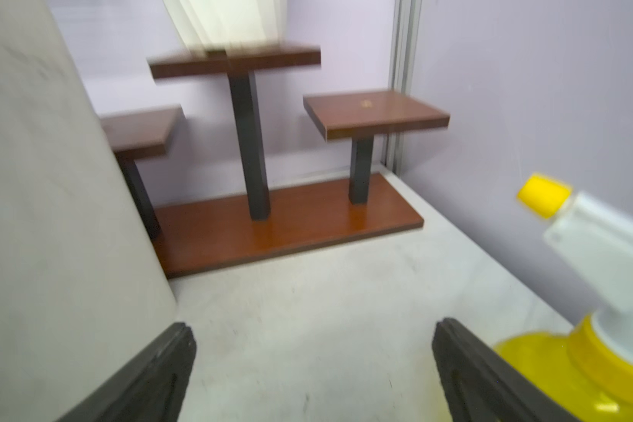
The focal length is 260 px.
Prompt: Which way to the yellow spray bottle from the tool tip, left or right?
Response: My answer: right.

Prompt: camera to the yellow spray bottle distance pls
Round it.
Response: Estimated at 0.10 m.

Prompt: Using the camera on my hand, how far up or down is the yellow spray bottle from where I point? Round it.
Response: Target offset 0.02 m down.

